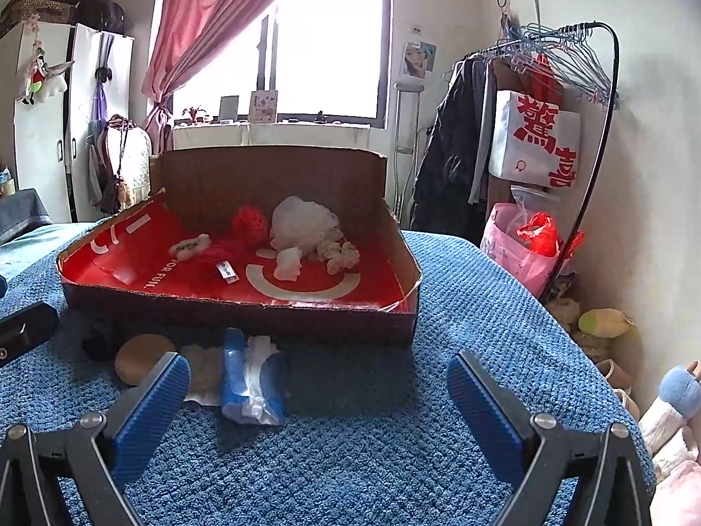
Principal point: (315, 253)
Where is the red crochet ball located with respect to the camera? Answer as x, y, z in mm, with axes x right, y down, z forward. [-87, -54, 396]
